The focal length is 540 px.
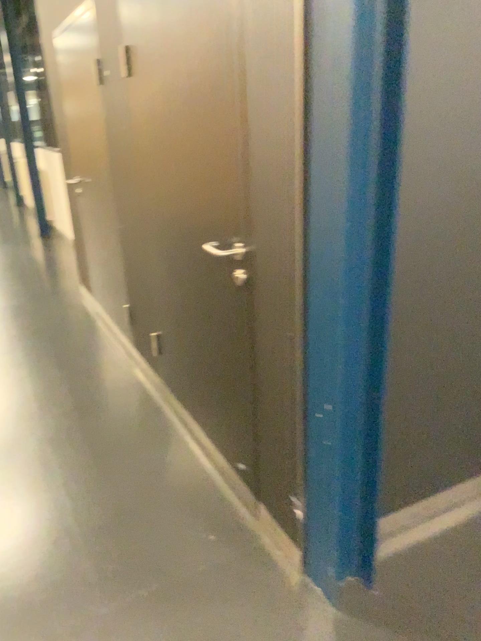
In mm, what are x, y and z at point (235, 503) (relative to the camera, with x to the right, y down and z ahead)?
(-15, 734, 2072)

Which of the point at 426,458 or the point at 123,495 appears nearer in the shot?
the point at 426,458

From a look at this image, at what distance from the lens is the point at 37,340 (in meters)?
3.73

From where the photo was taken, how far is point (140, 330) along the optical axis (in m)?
3.07

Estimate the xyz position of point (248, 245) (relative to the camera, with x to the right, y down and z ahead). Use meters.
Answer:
(0.03, -0.21, 1.64)

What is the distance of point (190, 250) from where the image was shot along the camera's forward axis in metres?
2.10

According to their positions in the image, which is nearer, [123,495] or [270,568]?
[270,568]

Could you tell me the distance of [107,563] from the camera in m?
1.81

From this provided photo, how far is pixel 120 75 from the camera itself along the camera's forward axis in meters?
2.51

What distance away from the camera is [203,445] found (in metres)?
2.41

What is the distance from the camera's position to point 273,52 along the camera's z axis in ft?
4.29

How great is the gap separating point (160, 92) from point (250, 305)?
37.9 inches

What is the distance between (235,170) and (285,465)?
0.93m

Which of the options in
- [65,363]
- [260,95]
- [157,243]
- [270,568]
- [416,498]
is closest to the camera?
[260,95]

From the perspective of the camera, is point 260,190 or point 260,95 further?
point 260,190

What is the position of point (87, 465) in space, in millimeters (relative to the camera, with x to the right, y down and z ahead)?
(-659, 662, 2328)

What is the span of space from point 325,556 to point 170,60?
1731 millimetres

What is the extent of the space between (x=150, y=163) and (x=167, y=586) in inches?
65.3

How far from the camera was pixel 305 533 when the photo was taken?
1.65 m

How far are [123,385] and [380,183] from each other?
83.7 inches

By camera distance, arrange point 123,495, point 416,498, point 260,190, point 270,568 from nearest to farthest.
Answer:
point 260,190
point 270,568
point 416,498
point 123,495

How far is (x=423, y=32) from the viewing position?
1326 mm

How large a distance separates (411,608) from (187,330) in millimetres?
1297
